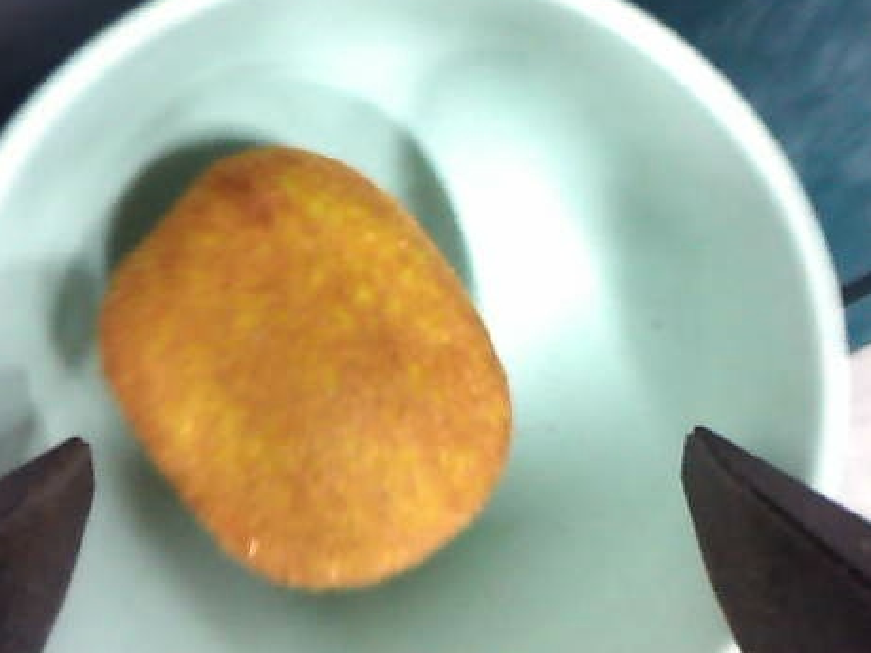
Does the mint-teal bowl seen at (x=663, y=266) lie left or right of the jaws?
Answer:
Right.
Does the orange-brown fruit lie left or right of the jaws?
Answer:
Left.
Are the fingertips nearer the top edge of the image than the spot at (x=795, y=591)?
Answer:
Yes.
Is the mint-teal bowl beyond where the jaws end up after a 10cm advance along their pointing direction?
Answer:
No.
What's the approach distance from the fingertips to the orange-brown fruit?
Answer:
0.7cm.
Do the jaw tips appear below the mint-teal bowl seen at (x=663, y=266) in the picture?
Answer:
Yes.
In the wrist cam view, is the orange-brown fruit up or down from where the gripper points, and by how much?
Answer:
1.1cm up.
